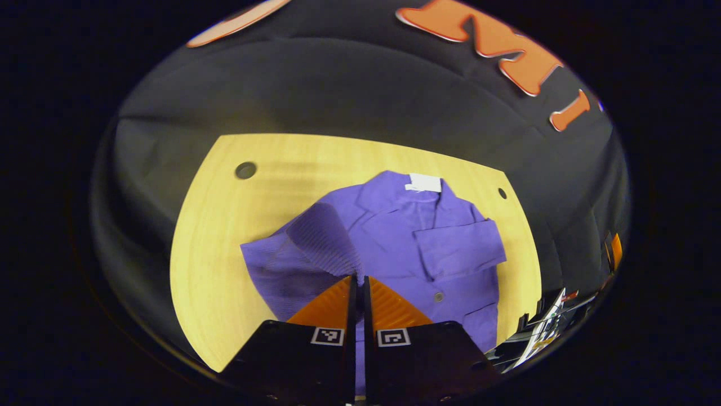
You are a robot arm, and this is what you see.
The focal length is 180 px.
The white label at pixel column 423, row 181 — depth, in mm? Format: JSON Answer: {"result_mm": 464}
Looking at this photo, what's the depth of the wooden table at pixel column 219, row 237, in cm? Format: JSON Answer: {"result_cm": 28}
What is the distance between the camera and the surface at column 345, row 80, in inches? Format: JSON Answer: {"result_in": 11}
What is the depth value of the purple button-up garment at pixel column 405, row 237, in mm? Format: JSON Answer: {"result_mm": 370}
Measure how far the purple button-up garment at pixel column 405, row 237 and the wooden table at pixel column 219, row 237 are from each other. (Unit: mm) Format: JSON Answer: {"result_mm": 392}
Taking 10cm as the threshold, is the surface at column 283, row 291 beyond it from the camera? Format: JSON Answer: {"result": true}
